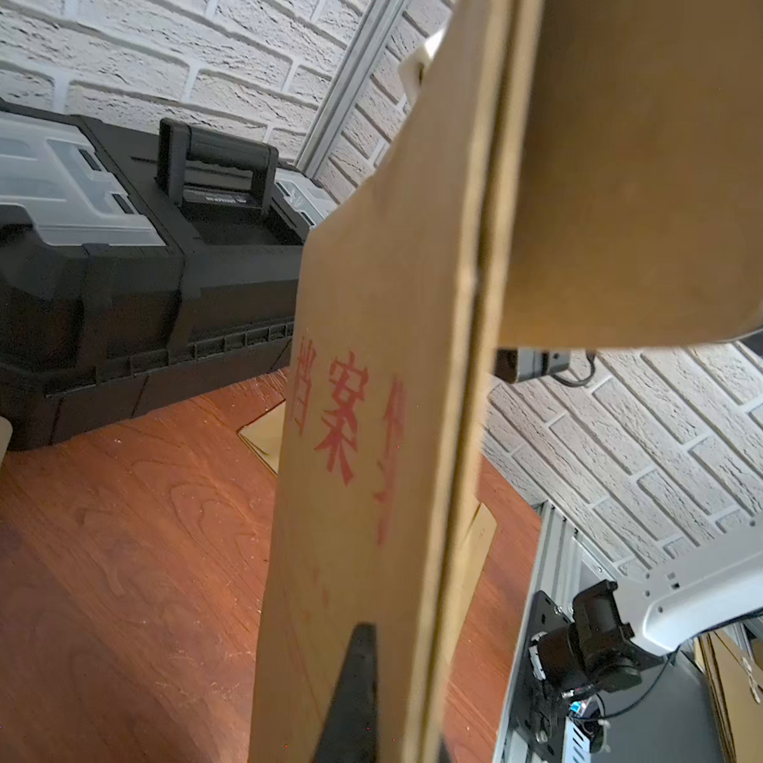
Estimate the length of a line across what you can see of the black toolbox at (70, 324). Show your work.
Real size ≈ 25.5 cm
Edges: (53, 442), (100, 121)
Apparent size = √((100 − 53)² + (442 − 121)²) = 324 px
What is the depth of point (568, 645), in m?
0.503
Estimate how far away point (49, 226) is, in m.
0.273
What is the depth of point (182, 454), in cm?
43.0
